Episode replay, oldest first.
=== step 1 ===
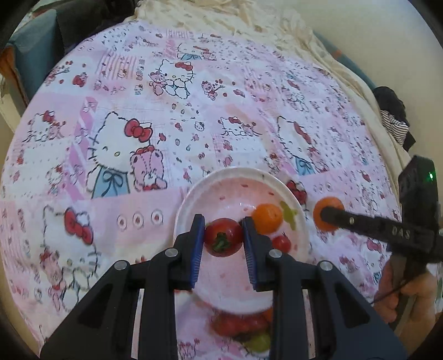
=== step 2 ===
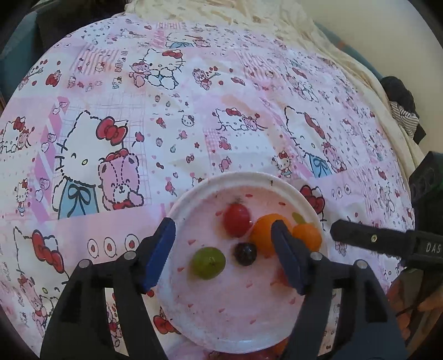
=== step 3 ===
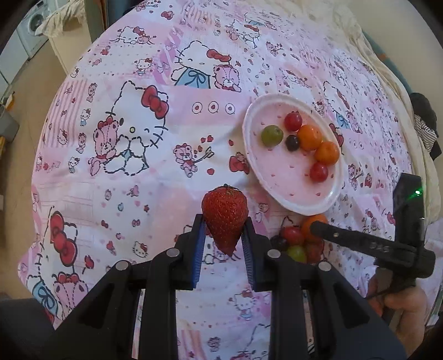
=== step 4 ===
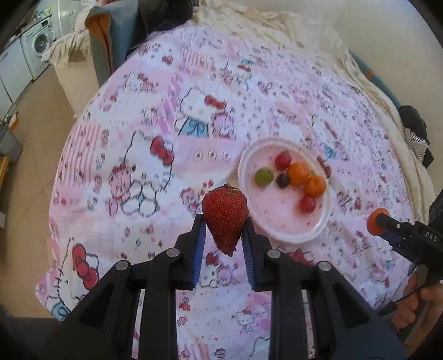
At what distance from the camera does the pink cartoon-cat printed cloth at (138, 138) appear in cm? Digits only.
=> 23.2
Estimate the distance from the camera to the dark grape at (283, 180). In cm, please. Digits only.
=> 28.8
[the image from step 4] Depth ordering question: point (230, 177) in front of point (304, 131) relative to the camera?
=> yep
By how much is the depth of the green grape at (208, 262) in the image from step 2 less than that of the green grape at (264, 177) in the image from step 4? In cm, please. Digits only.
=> 13.6
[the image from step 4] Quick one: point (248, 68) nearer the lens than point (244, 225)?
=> nope
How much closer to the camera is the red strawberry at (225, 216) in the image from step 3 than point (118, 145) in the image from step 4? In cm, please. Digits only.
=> 11.6
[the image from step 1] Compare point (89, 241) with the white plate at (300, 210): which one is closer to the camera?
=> point (89, 241)
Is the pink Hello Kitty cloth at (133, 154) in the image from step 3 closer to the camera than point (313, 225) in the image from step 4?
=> yep
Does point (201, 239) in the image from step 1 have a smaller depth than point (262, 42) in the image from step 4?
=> yep
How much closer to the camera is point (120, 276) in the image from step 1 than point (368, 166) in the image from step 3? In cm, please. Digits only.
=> 22.6
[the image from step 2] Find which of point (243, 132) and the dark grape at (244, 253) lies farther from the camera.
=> point (243, 132)
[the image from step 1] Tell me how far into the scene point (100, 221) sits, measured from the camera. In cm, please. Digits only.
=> 15.6
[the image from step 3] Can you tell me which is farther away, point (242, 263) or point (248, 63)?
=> point (248, 63)
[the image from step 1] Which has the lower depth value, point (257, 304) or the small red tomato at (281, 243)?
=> point (257, 304)
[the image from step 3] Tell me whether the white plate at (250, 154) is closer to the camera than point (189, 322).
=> nope
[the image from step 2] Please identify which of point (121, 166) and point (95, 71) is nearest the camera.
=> point (121, 166)
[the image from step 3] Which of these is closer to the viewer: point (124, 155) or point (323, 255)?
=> point (124, 155)
